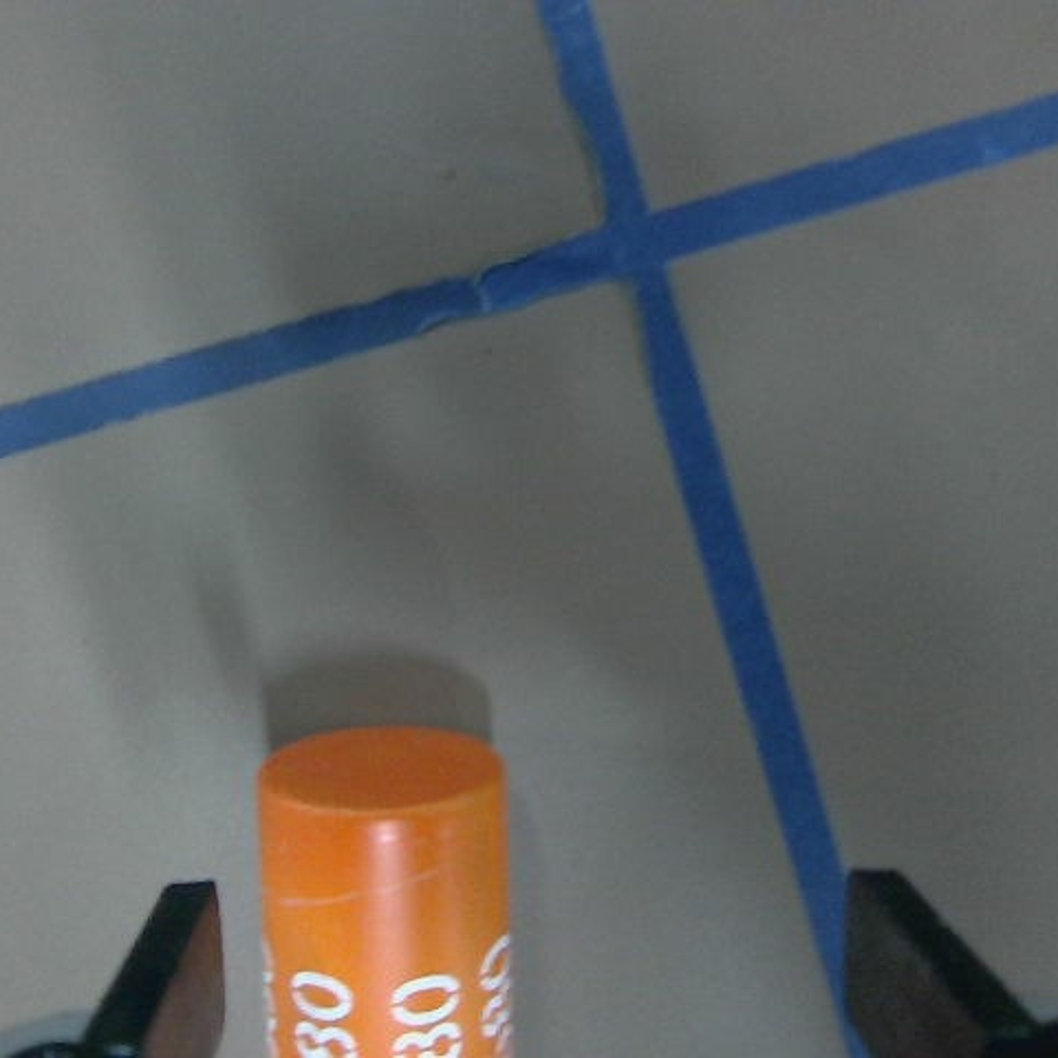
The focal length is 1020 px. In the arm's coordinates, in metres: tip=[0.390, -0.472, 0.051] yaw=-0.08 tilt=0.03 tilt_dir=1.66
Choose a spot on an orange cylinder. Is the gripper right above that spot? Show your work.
Orange cylinder: pixel (382, 816)
Where the gripper would land: (516, 843)
Gap right in the image ≈ -0.023 m
Gap up in the image ≈ 0.009 m
Image right, in the arm's axes = (cos(yaw), sin(yaw)) = (cos(-0.08), sin(-0.08)) = (0.997, -0.080)
Image up, in the arm's axes = (-sin(yaw), cos(yaw)) = (0.080, 0.997)
Move = gap right · image right + gap up · image up = -0.023 · (0.997, -0.080) + 0.009 · (0.080, 0.997) = (-0.022, 0.011) m
Target = tip + move = (0.390, -0.472) + (-0.022, 0.011) = (0.368, -0.461) m
Length of the move = √((-0.022)² + 0.011²) = 0.025 m
Lined up (within 0.02 m)? 0.025 ≥ 0.02, so no
